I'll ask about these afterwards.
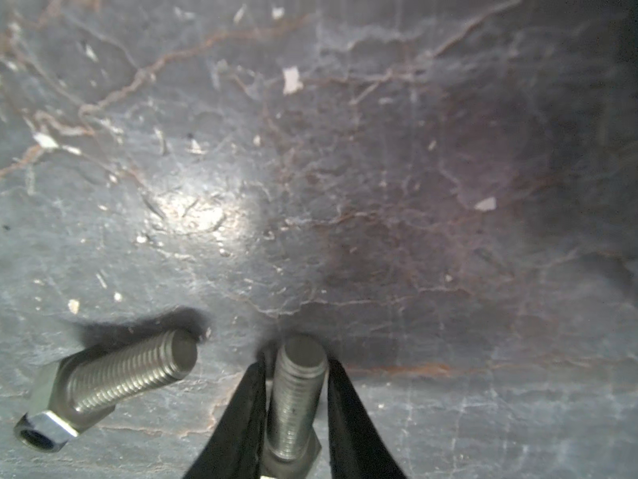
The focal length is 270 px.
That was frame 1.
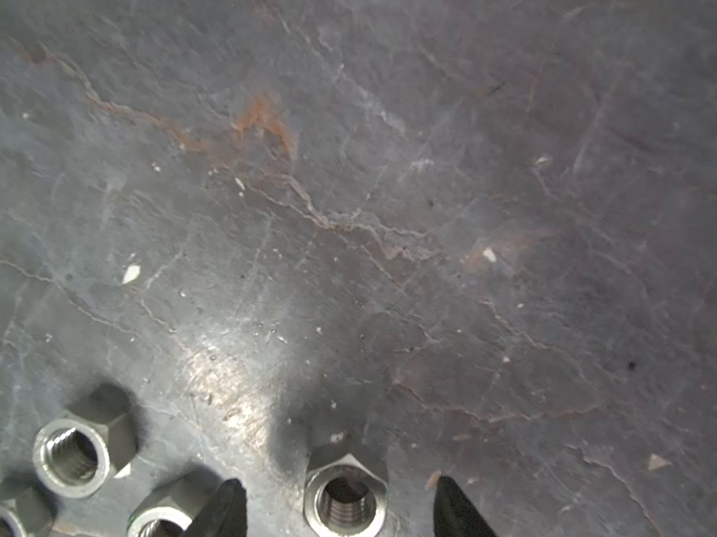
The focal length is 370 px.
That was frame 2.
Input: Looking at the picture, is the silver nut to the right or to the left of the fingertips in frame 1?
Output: left
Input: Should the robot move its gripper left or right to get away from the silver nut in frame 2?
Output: right
